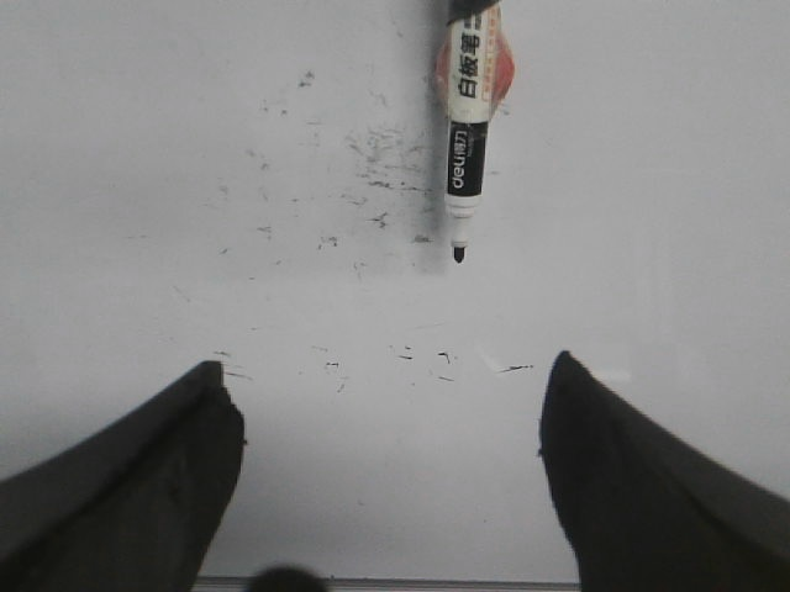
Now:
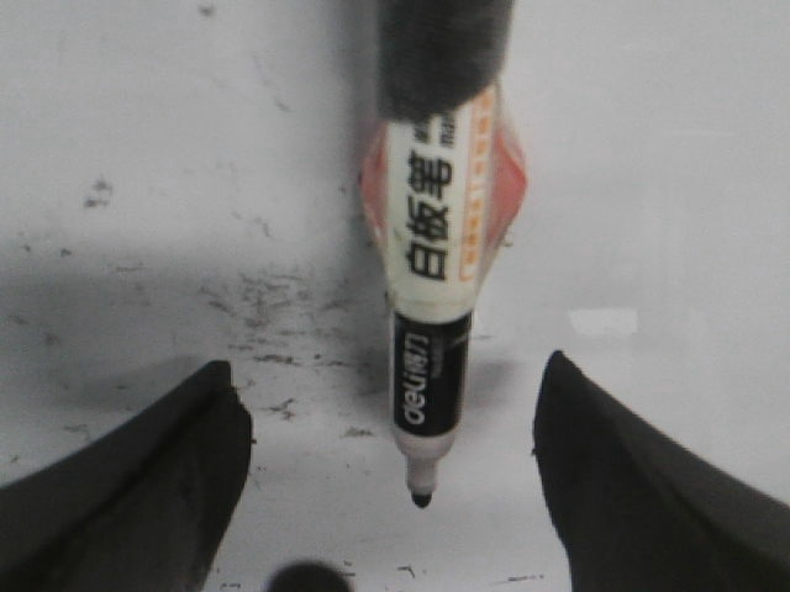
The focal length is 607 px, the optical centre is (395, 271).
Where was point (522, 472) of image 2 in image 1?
[516, 274]
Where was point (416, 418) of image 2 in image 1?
[459, 184]
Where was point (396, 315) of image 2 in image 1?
[452, 122]
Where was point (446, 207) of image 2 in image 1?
[476, 59]
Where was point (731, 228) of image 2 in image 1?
[619, 105]
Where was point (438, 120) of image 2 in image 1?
[474, 17]
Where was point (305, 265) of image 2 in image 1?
[401, 123]
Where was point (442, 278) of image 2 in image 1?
[474, 97]
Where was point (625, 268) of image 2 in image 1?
[566, 128]
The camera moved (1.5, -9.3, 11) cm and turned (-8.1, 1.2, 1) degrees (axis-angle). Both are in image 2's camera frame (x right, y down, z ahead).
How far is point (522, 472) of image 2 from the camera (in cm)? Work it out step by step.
Match in image 1: (516, 274)
Lens distortion: small
Corrected for the turn = (516, 274) rotated by (8.1, -1.2, -1) degrees = (503, 186)
Shift in y = 186 − 472 = -286 px
Pixels from centre = 186 − 271 = -85 px
Depth = (focal length × move down − pixels from centre × move ahead) ÷ shift = (607 × (-9.3) − (-85) × 11) ÷ (-286) = (-5645.1 − (-935)) ÷ (-286) = -4710.1 ÷ (-286) = 16.5 cm
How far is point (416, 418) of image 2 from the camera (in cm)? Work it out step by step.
Match in image 1: (459, 184)
Lens distortion: small
Corrected for the turn = (459, 184) rotated by (8.1, -1.2, -1) degrees = (446, 93)
Shift in y = 93 − 418 = -325 px
Pixels from centre = 93 − 271 = -178 px
Depth = (focal length × move down − pixels from centre × move ahead) ÷ shift = (607 × (-9.3) − (-178) × 11) ÷ (-325) = (-5645.1 − (-1958)) ÷ (-325) = -3687.1 ÷ (-325) = 11.3 cm
